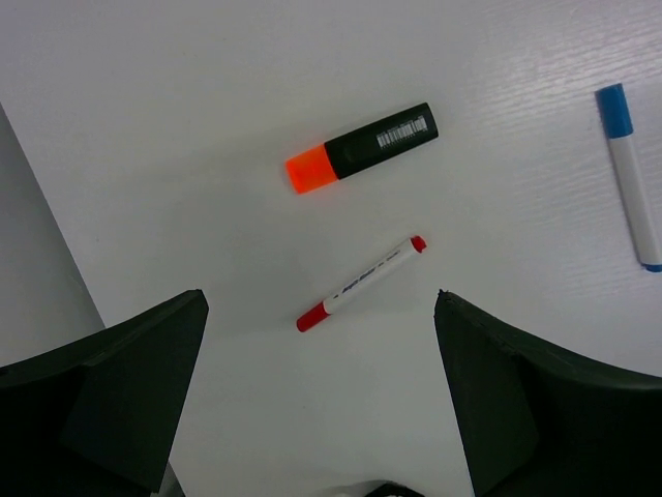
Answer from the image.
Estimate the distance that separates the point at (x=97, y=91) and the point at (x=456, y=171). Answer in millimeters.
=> 279 mm
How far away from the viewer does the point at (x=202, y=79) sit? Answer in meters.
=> 0.292 m
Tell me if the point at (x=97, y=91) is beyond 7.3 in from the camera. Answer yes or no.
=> yes
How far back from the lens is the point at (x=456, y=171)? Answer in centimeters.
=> 27.4 cm
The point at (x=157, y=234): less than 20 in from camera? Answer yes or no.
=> yes
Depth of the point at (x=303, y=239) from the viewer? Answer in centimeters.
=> 31.2 cm
